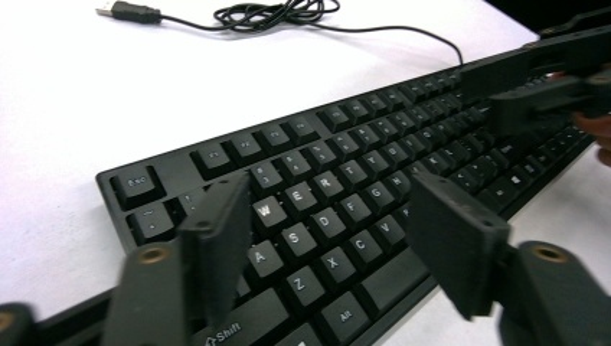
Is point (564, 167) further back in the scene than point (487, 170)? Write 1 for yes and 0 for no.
1
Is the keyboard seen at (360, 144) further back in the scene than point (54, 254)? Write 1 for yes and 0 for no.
1
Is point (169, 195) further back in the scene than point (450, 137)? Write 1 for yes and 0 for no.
0
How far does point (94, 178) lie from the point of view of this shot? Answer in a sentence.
Point (94, 178) sits about 6.4 inches away.
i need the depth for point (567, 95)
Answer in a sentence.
Point (567, 95) sits about 6.5 inches away.
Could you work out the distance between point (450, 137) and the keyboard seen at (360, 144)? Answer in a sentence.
They're about 3.0 inches apart.
